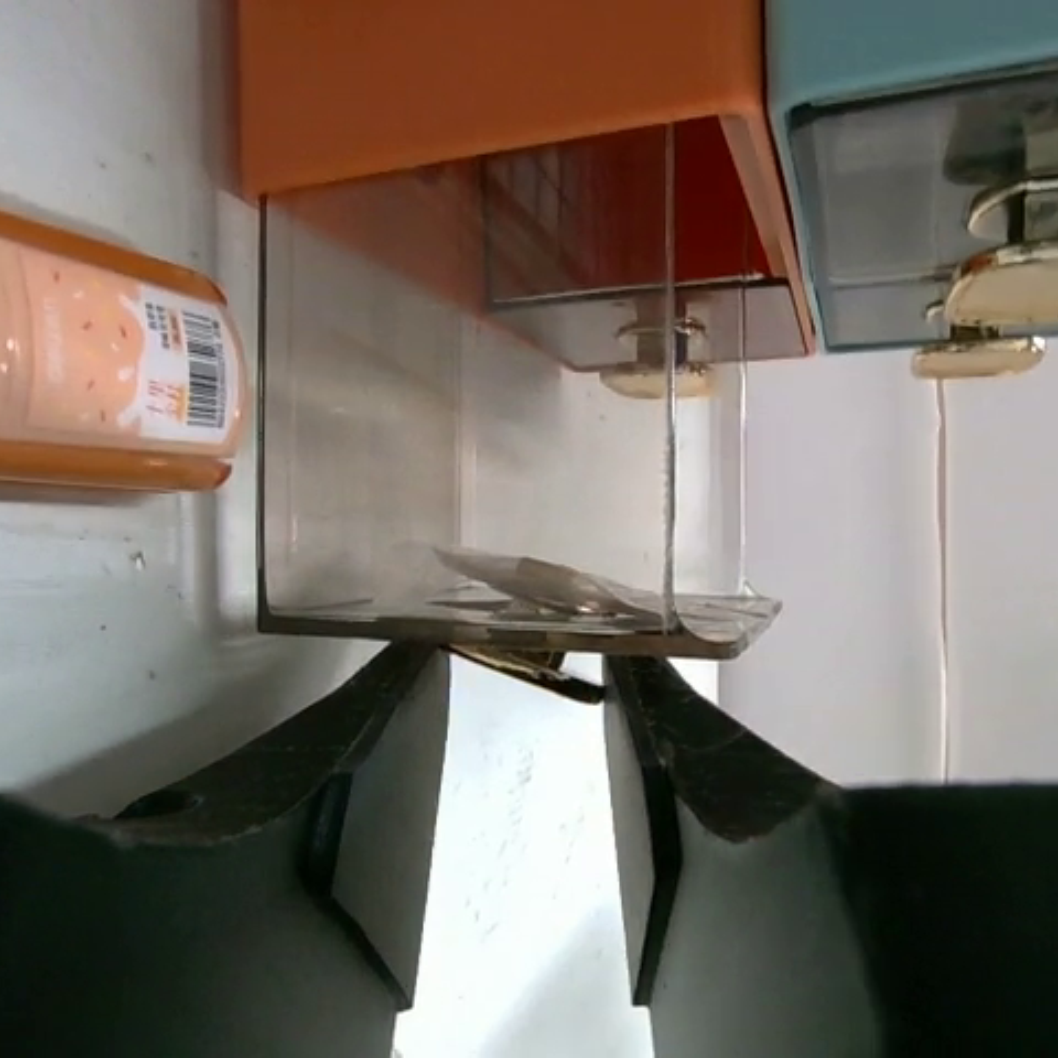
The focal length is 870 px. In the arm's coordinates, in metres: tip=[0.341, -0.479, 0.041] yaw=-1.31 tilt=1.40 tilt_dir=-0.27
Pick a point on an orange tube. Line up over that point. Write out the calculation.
Orange tube: pixel (29, 331)
Spot straight below the gripper: (371, 636)
Error right in the picture: about -0.085 m
Error up in the picture: about 0.027 m
Picture right, in the arm's axes = (cos(yaw), sin(yaw)) = (cos(-1.31), sin(-1.31)) = (0.258, -0.966)
Picture up, in the arm's axes = (-sin(yaw), cos(yaw)) = (0.966, 0.258)
Move = error right * picture right + error up * picture up = -0.085 * (0.258, -0.966) + 0.027 * (0.966, 0.258) = (0.004, 0.089) m
Target = tip + move = (0.341, -0.479) + (0.004, 0.089) = (0.345, -0.390) m
Distance to move = sqrt(0.004^2 + 0.089^2) = 0.089 m
Already lined up (within 0.02 m)? 0.089 >= 0.02, so no
